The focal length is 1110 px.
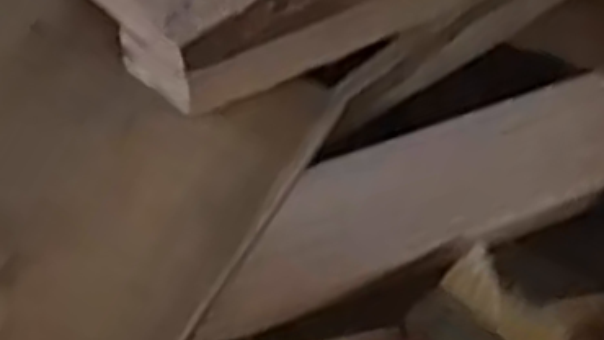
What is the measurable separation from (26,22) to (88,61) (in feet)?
0.150

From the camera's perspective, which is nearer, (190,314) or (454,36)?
(190,314)

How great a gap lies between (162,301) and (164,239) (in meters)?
0.038

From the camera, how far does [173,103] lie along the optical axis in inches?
24.32

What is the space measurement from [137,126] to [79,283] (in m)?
0.105

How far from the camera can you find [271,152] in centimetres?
61.2

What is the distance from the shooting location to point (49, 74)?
632mm

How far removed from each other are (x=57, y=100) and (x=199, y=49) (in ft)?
0.328

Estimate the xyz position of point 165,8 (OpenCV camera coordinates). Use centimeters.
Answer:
(-7.3, -8.6, 59.0)

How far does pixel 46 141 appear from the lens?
60.7 centimetres

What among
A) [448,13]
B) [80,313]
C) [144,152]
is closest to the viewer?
[80,313]

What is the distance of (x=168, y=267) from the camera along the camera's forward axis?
22.31 inches

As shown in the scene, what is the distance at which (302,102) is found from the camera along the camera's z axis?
63.2cm

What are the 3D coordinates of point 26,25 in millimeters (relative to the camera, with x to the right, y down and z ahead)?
(-162, -85, 646)

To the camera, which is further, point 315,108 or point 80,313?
point 315,108

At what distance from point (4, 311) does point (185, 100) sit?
153 millimetres

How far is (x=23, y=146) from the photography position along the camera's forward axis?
60.5 cm

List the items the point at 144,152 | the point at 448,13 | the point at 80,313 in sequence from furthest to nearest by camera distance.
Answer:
the point at 448,13, the point at 144,152, the point at 80,313

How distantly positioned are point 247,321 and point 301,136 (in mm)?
106

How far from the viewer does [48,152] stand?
0.604 meters

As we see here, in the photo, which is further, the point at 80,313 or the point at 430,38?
the point at 430,38

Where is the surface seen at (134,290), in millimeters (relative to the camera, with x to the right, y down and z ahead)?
(-84, 60, 557)

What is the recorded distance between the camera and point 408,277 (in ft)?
2.018
